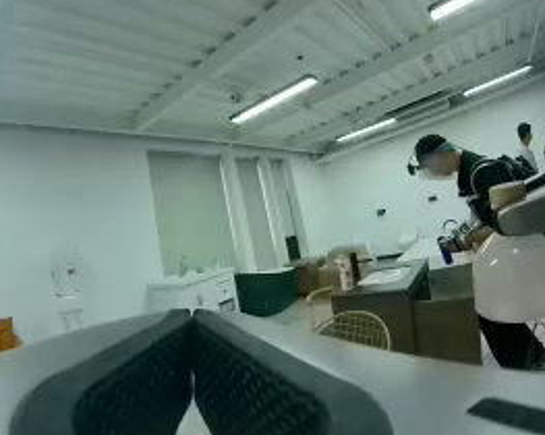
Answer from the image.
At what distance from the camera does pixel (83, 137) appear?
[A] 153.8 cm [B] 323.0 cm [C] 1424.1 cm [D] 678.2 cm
[B]
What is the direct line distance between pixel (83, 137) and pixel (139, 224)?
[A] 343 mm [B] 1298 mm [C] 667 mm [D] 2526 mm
[B]
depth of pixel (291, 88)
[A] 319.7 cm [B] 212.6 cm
[A]
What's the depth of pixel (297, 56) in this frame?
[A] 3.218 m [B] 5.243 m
[A]
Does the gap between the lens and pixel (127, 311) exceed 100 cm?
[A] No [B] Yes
[B]
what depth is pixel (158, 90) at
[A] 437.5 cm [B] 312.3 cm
[B]
